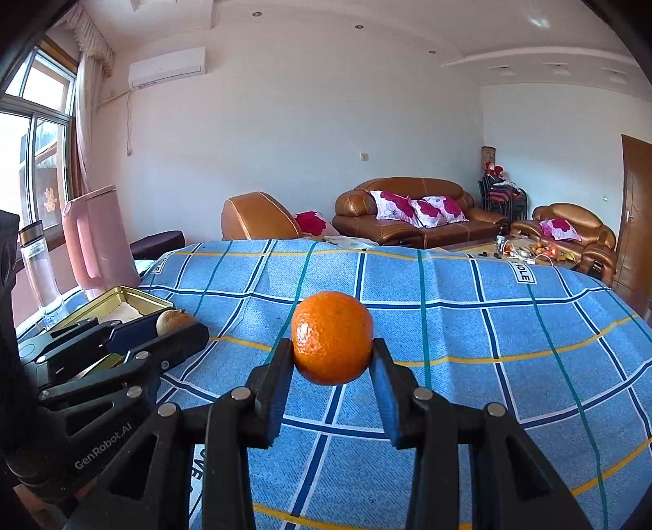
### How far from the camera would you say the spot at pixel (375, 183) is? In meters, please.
2.665

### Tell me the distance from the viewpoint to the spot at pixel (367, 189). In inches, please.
103.7

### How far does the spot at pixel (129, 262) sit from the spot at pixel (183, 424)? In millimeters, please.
507

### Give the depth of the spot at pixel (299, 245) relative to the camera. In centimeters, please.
38.1

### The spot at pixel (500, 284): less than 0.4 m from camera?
Yes.

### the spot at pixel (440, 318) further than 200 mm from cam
Yes.

